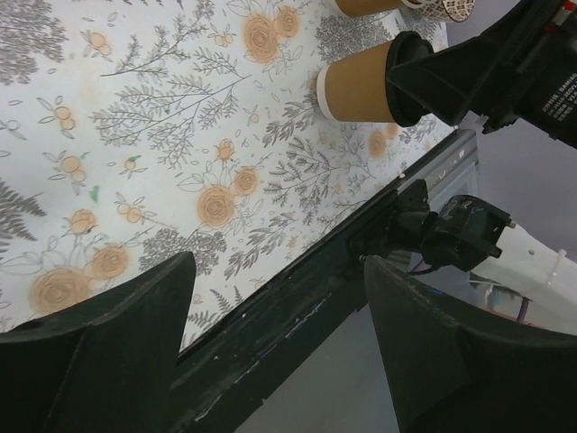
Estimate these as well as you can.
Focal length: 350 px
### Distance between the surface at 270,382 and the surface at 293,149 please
27.6 cm

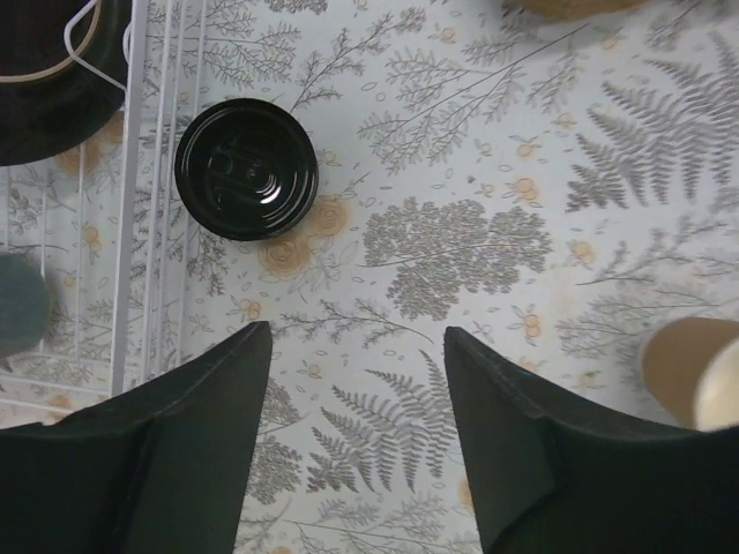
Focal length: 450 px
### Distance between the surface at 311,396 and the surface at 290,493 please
8.2 cm

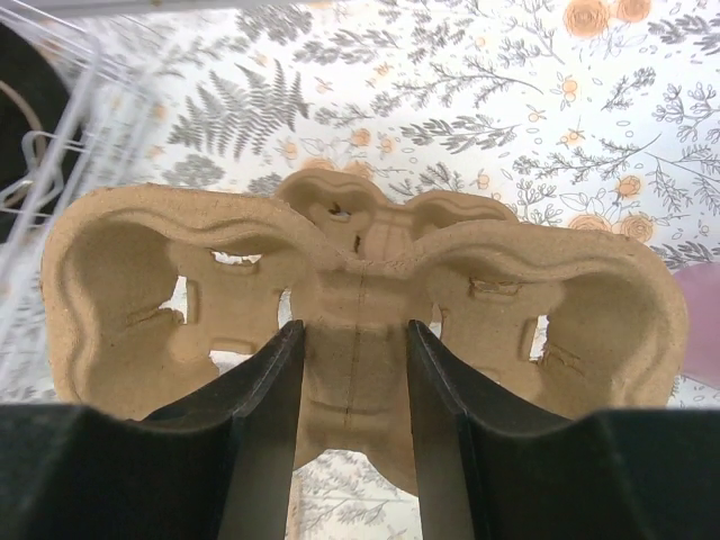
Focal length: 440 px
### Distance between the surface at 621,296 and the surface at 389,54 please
37.1 cm

